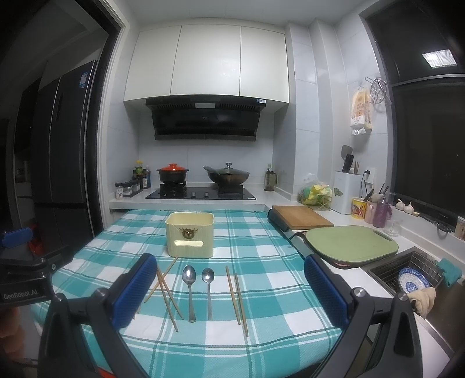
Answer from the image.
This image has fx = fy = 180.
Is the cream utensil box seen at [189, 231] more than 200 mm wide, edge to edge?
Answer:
nope
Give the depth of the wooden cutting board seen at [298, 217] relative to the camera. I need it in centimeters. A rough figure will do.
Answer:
Around 79 cm.
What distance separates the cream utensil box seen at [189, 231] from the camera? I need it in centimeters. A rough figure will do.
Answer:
About 55 cm.
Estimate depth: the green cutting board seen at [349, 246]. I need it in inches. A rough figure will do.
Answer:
Close to 20 in.
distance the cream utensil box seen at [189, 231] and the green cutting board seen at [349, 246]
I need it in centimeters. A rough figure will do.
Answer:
Approximately 55 cm.
